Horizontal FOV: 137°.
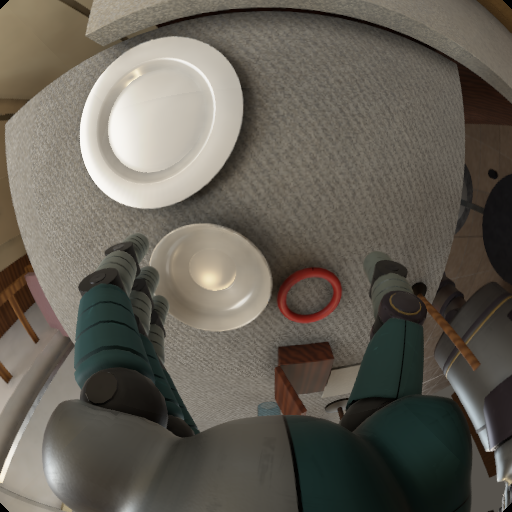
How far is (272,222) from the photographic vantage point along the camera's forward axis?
306 millimetres

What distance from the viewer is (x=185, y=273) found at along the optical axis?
0.330 metres

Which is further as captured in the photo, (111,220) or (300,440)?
(111,220)

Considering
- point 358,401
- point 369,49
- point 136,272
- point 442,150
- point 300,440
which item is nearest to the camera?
point 300,440

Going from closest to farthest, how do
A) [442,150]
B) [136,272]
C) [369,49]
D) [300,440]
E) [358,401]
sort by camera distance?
[300,440] < [358,401] < [136,272] < [369,49] < [442,150]

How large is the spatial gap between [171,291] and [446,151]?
54.4 cm

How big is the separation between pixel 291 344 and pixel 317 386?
13.5 cm

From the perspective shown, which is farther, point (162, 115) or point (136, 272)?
point (162, 115)

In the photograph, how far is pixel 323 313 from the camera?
0.364m

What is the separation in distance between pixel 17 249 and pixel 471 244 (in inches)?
120.96

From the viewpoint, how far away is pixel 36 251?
0.320 meters

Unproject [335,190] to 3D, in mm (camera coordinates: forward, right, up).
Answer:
(285, 114, 94)

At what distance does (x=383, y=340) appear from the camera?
9.5 centimetres

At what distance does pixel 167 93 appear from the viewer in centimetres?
21.7

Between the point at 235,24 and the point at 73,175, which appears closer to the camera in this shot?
the point at 235,24

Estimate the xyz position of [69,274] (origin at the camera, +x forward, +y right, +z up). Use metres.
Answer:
(0.345, -0.410, -0.041)

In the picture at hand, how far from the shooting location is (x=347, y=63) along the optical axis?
0.652ft

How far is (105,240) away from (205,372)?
1.231ft

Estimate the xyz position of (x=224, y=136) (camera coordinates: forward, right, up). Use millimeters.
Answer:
(237, -39, 149)

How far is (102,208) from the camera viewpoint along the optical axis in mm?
289

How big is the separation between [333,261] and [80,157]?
0.464 metres

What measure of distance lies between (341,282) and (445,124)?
0.360 m

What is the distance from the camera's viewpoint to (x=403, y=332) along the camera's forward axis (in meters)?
0.092
